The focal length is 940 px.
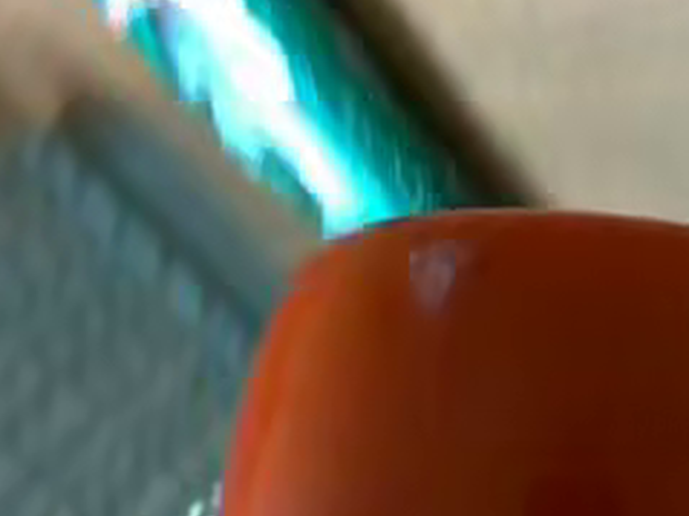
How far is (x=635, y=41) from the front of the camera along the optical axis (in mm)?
158

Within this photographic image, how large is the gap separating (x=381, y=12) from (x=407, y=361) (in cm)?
16.9

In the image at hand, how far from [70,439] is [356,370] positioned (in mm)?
516

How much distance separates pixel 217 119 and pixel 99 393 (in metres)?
0.29

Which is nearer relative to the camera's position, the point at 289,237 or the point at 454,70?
the point at 454,70

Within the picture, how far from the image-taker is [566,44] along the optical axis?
175mm

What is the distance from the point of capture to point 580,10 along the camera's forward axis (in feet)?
0.54

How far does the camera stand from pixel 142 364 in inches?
22.77

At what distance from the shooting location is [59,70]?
0.66 m

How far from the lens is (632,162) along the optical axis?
7.51 inches

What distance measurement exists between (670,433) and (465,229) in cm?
2.3

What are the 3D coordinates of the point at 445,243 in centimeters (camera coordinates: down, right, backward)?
(-0.1, 0.8, -7.5)

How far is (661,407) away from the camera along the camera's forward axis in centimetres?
6.5

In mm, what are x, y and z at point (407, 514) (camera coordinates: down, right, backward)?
(18, 5, -67)

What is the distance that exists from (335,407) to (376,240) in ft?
0.05

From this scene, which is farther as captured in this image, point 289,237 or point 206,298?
point 206,298

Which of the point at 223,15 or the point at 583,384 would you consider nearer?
the point at 583,384

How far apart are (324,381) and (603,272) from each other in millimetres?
23

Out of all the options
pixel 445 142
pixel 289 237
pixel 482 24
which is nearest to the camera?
pixel 482 24

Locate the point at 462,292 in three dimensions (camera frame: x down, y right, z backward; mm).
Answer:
(3, 9, -71)

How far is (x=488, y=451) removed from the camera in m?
0.07

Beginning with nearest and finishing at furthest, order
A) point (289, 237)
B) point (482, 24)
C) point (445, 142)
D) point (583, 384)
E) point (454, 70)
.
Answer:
point (583, 384)
point (482, 24)
point (454, 70)
point (445, 142)
point (289, 237)

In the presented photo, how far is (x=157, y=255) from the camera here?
58.5 centimetres
